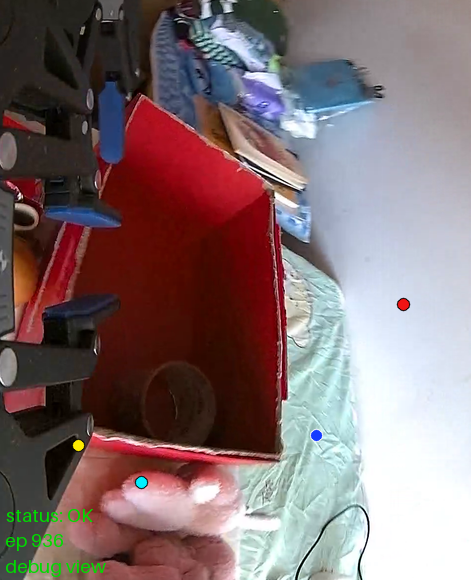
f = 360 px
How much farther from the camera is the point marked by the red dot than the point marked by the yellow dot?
517 millimeters
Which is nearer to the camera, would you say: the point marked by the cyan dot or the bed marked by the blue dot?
the point marked by the cyan dot
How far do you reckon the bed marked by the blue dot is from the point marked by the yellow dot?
468 millimeters
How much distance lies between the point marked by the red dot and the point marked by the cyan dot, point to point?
528 millimeters
